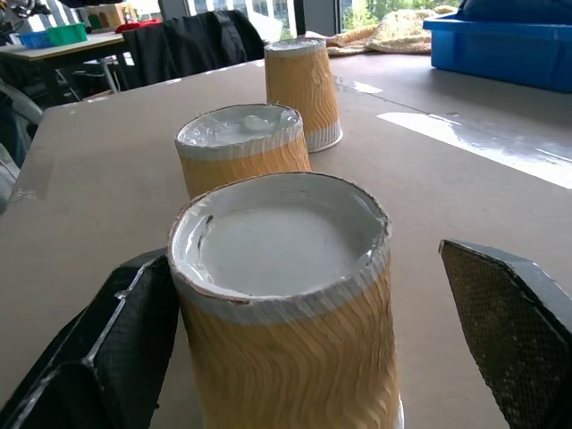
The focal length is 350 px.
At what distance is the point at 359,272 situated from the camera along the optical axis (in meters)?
0.073

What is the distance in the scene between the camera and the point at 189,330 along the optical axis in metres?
0.085

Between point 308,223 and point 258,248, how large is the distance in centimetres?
1.5

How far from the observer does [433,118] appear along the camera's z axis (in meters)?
0.338

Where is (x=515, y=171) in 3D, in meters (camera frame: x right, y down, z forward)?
(0.162, -0.030, 0.241)

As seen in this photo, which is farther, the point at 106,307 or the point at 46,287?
the point at 46,287

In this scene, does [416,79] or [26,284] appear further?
[416,79]

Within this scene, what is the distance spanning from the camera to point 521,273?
70 mm

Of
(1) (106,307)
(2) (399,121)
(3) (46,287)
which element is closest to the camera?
(1) (106,307)

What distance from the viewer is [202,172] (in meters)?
0.149

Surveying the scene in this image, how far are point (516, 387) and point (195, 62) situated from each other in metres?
1.113

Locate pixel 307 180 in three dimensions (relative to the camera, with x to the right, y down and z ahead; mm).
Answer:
(8, -10, 102)

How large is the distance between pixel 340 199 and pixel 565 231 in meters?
0.163

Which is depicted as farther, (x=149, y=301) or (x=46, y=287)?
(x=46, y=287)

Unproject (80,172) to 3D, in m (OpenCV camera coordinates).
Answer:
(-0.191, -0.040, 0.335)

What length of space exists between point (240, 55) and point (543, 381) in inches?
45.28

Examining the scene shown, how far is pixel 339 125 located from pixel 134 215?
7.51 inches

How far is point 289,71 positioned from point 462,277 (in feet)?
0.775

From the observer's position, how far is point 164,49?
0.997 metres

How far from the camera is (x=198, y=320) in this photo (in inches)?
3.05

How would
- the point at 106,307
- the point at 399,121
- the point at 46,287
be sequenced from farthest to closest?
1. the point at 399,121
2. the point at 46,287
3. the point at 106,307

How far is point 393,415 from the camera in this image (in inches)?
3.85

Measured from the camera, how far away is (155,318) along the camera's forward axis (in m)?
0.076
